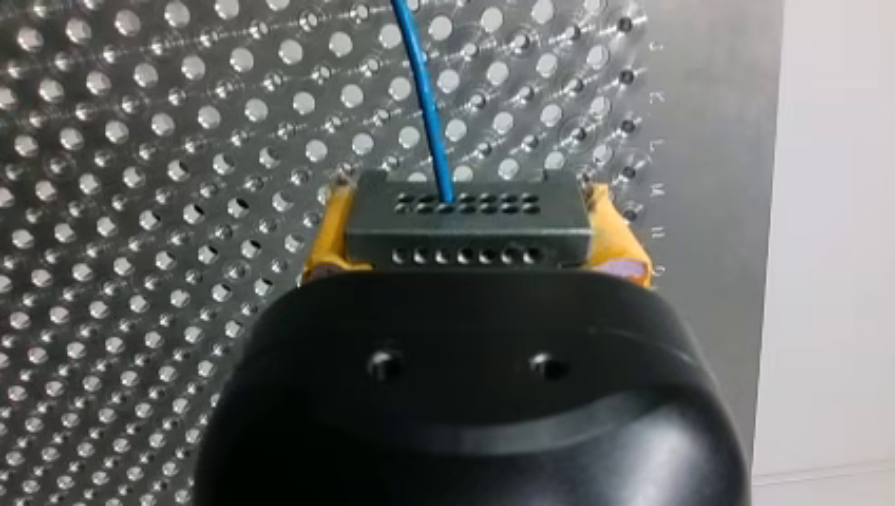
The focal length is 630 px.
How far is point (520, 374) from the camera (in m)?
0.064
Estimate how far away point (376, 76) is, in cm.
25.7
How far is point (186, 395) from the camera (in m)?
0.325
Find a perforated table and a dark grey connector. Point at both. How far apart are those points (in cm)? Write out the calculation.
Perforated table: at (127, 159), depth ≈ 27.1 cm
Dark grey connector: at (471, 216), depth ≈ 11.4 cm
Offset across the image ≈ 14.5 cm
Depth offset = 27.1 - 11.4 = 15.7 cm
Straight-line distance = √(offset across the image² + depth offset²) = √(14.5² + 15.7²) = 21.4 cm
